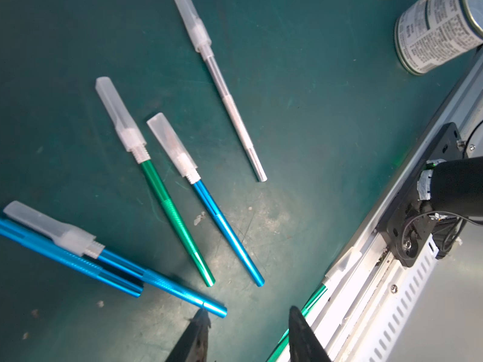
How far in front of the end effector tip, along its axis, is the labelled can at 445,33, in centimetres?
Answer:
18.7 centimetres
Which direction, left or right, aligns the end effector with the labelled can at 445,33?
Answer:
right
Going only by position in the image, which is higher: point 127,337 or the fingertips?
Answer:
the fingertips
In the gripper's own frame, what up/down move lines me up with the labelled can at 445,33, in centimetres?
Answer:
up 12.9 centimetres
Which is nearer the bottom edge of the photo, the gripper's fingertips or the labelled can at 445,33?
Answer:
the gripper's fingertips
